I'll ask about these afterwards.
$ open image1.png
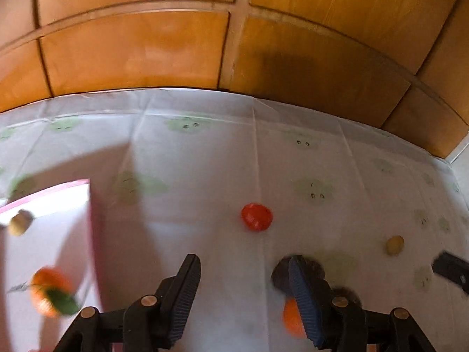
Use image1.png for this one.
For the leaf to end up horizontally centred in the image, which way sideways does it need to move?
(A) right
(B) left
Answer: A
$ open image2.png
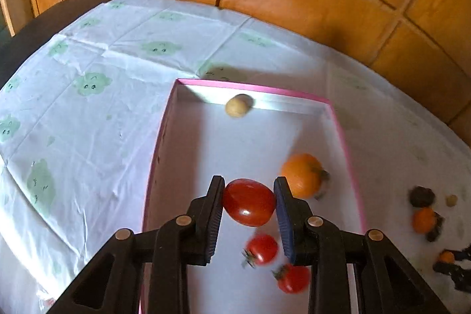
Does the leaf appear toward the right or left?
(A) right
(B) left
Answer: A
